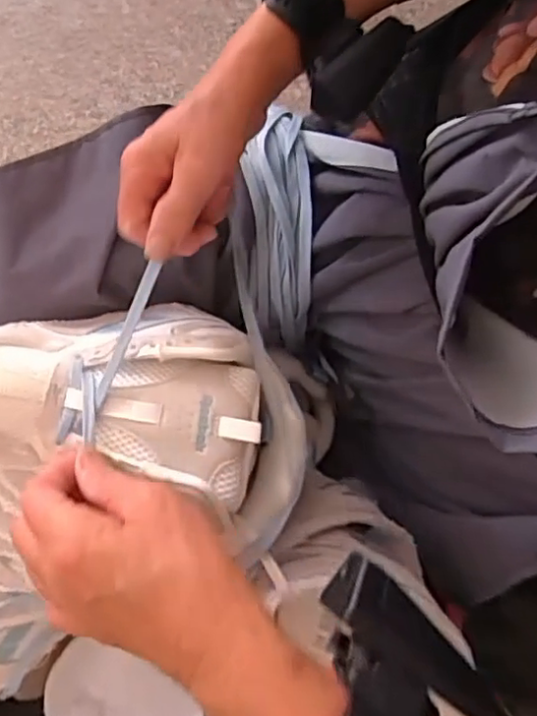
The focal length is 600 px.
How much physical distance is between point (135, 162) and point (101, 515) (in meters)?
0.185

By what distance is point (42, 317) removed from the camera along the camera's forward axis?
1.359 ft

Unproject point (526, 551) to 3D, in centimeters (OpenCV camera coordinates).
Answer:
(13.2, 9.1, 40.5)

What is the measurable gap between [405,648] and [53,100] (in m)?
0.834

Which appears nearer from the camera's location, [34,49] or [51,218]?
[51,218]

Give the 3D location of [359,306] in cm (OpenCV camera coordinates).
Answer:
(5.6, -3.9, 41.7)

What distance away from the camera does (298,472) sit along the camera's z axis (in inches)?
15.70

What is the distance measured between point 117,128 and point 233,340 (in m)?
0.172

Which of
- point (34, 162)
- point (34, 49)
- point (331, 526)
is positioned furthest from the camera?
point (34, 49)

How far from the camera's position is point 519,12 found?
12.11 inches

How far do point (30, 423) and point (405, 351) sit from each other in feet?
0.758

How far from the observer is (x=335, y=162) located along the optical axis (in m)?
0.420

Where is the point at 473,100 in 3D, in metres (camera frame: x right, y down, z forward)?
(0.104, -0.131, 0.303)

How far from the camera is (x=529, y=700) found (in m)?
0.592

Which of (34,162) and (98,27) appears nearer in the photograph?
(34,162)

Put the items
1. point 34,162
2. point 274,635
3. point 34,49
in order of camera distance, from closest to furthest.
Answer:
point 274,635 < point 34,162 < point 34,49

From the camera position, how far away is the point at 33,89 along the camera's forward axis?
0.844m

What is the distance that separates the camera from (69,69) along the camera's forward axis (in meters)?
0.849

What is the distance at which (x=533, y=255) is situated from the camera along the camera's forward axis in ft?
0.976

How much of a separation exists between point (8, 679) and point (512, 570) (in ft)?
1.046

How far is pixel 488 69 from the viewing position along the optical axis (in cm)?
30.3

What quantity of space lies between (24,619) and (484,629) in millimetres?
298
